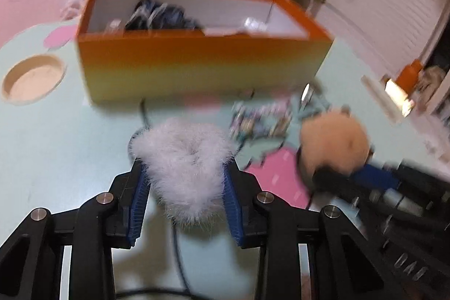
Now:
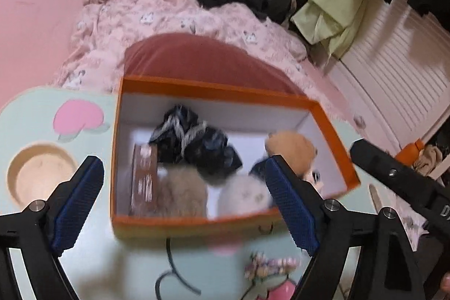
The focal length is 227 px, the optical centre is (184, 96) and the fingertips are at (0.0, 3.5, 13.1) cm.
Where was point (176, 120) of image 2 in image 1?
[142, 7]
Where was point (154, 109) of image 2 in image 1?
[125, 9]
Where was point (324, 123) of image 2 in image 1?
[287, 7]
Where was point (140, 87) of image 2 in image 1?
out of view
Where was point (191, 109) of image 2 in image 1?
[155, 0]
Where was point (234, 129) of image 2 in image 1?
[208, 25]
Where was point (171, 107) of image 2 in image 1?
[138, 2]
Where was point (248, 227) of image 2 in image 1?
[225, 89]
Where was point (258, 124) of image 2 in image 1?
[230, 20]
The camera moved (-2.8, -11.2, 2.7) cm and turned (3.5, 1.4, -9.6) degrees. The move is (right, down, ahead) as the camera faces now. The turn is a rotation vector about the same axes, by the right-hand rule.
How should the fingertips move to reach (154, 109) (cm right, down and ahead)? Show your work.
Match in image 1: (125, 9)
Lens distortion: too large to triangulate
Depth: about 22.4 cm
Right of the camera = (x - centre x) * depth / focal length = (154 - 184) * 22.4 / 227 = -3.0 cm
Down from the camera = (y - centre y) * depth / focal length = (109 - 96) * 22.4 / 227 = 1.3 cm
Offset = (right, down, depth) - fingertips = (-3.0, 1.3, 22.4) - (0.0, 3.5, 13.1) = (-3.0, -2.2, 9.3) cm
Would closing now pinch that exact spot? no
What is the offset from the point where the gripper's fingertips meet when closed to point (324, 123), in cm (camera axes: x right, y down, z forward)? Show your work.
Match in image 1: (287, 7)
Lens distortion: too large to triangulate
Depth: about 23.9 cm
Right of the camera: about 17.1 cm
Down from the camera: about 3.3 cm
Offset = (right, down, depth) - fingertips = (17.1, 3.3, 23.9) - (0.0, 3.5, 13.1) = (17.1, -0.2, 10.8) cm
Would closing now pinch that exact spot? no
